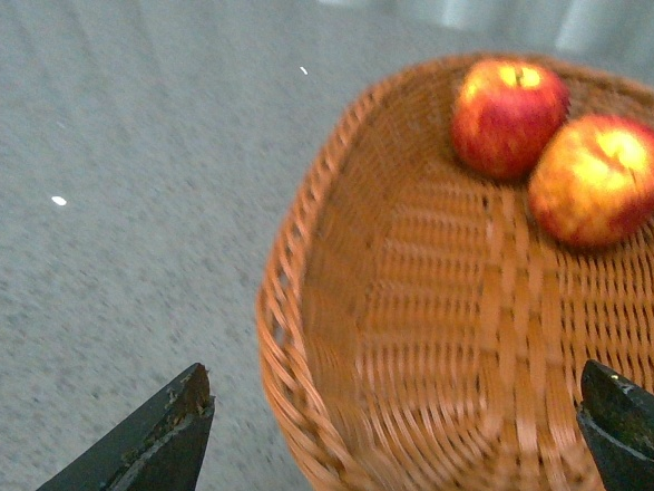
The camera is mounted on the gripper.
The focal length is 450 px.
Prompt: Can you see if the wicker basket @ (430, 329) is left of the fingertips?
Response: no

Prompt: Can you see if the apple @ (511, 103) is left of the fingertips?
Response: no

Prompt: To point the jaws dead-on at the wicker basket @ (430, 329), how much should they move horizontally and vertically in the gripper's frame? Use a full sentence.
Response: To center the wicker basket @ (430, 329) on the tool axis, the gripper moves 34 millimeters right and 69 millimeters down.

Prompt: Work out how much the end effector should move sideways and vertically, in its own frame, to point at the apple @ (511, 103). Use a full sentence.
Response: The in-plane displacement from the gripper axis to the apple @ (511, 103) amounts to 87 millimeters right and 27 millimeters up.

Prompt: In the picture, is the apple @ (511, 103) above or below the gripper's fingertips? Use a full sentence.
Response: The apple @ (511, 103) appears above the gripper's fingertips in the picture.

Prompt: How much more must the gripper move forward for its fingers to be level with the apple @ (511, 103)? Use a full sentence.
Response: For the fingertips to be even with the apple @ (511, 103), the arm must advance 195 millimeters.

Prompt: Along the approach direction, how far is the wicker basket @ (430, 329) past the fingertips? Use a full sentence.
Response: The along-axis distance from the fingertips to the wicker basket @ (430, 329) works out to 105 millimeters.

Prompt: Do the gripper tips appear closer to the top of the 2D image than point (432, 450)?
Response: Yes.

